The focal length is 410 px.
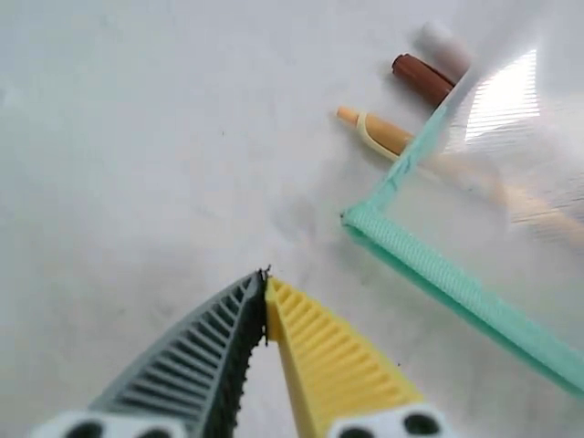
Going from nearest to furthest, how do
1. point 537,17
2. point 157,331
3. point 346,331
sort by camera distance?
point 346,331
point 157,331
point 537,17

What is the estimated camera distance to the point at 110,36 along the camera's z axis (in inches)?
8.67

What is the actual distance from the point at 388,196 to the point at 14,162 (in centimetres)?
18.4

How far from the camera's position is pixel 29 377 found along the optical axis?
0.589 feet

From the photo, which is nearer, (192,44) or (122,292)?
(122,292)

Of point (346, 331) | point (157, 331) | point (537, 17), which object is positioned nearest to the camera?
point (346, 331)

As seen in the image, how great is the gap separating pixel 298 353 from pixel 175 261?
106mm

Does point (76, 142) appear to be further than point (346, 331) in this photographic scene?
Yes

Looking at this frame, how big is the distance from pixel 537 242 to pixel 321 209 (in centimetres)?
9.4

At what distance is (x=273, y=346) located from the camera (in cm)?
17.6

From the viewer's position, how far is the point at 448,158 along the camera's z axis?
0.627 ft

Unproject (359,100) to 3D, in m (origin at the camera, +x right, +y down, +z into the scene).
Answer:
(0.033, -0.058, 0.202)

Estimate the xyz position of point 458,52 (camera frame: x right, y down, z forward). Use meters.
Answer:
(0.082, -0.082, 0.204)

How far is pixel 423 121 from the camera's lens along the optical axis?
0.20m

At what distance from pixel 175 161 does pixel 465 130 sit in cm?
13.9

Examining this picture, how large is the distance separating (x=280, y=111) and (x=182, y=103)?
5.0 cm

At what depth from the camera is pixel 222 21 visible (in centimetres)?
21.8

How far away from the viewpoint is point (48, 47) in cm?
22.1

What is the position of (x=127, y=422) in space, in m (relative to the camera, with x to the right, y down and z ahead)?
(-0.029, 0.036, 0.073)

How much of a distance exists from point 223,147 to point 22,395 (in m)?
0.14

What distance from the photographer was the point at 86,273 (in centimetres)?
18.9

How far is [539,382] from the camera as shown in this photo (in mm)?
165

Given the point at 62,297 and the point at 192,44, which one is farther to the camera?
the point at 192,44
